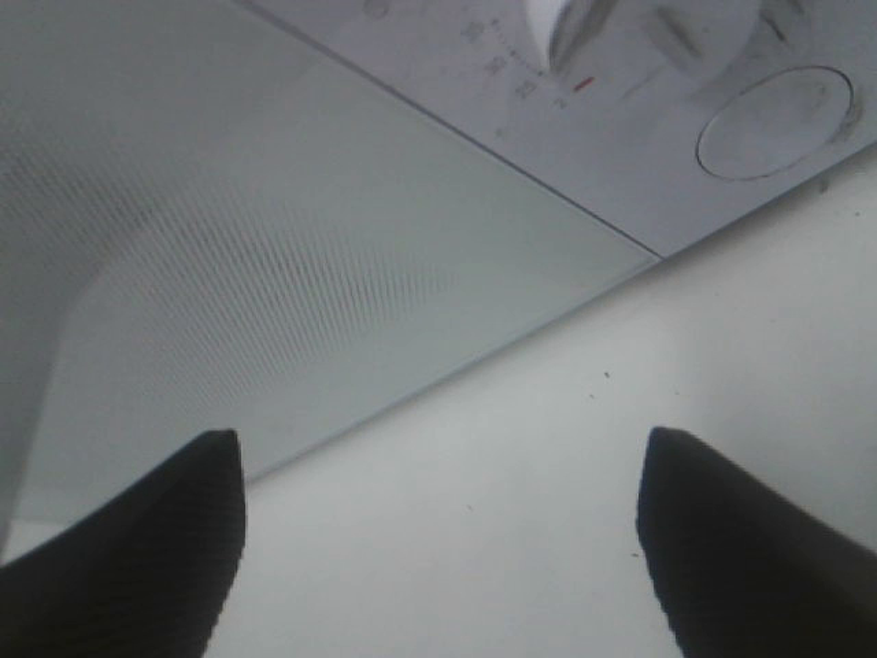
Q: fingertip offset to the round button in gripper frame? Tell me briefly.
Roughly 0.08 metres right, 0.06 metres up and 0.06 metres forward.
